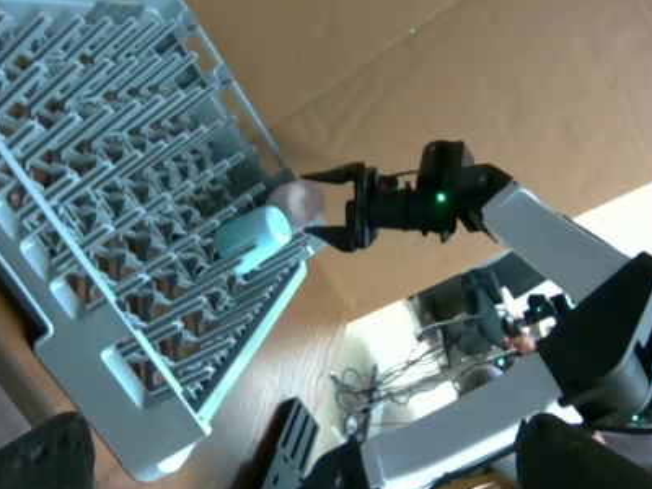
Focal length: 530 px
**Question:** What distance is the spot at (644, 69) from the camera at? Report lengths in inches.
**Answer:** ~31.4 in

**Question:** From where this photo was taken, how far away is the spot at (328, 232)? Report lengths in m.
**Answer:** ~0.723 m

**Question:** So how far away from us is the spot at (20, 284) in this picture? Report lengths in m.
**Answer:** ~0.424 m

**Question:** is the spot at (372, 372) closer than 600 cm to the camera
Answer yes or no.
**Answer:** yes

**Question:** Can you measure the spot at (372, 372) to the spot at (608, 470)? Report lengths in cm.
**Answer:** ~272.6 cm

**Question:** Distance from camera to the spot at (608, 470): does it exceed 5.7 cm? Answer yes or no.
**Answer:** yes

